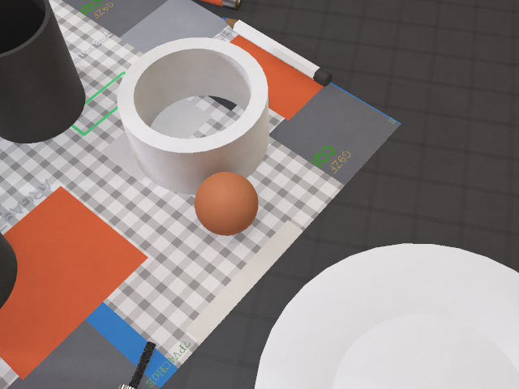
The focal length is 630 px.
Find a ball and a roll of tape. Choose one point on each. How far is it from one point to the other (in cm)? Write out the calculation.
Ball: pixel (226, 203), depth ~ 37.4 cm
Roll of tape: pixel (184, 80), depth ~ 45.1 cm
Offset in the image plane ~ 9.3 cm
Depth offset = 45.1 - 37.4 = 7.7 cm
Distance = sqrt(offset in the image plane**2 + depth offset**2) = sqrt(9.3**2 + 7.7**2) = 12.1 cm
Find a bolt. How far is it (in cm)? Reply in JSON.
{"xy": [140, 367], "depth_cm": 35.1}
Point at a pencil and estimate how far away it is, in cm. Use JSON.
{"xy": [280, 52], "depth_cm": 47.5}
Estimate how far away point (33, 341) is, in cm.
37.1
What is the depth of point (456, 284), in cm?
37.1
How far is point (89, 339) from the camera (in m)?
0.371
